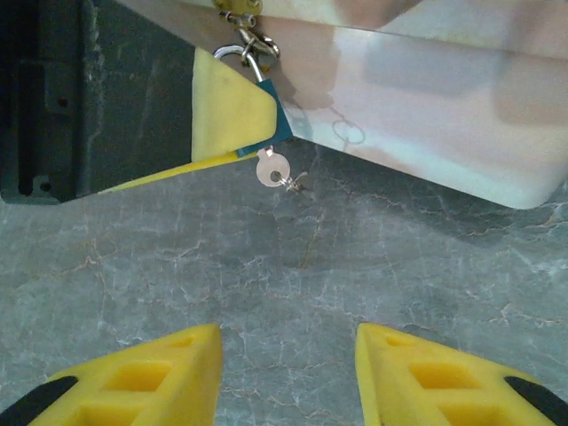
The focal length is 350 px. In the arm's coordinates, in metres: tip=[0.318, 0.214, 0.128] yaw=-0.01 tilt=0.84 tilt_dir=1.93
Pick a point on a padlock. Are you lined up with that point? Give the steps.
Padlock: at (282, 133)
Going straight down, the gripper lands at: (363, 331)
Gap right in the picture ~ -0.011 m
Gap up in the picture ~ 0.077 m
Picture right, in the arm's axes = (cos(yaw), sin(yaw)) = (cos(-0.01), sin(-0.01)) = (1.000, -0.010)
Picture up, in the arm's axes = (-sin(yaw), cos(yaw)) = (0.010, 1.000)
Move = gap right * picture right + gap up * picture up = -0.011 * (1.000, -0.010) + 0.077 * (0.010, 1.000) = (-0.010, 0.077) m
New position = tip + move = (0.318, 0.214) + (-0.010, 0.077) = (0.308, 0.291) m
Distance to move = sqrt((-0.010)**2 + 0.077**2) = 0.078 m
Lined up (within 0.02 m)? 0.078 >= 0.02, so no
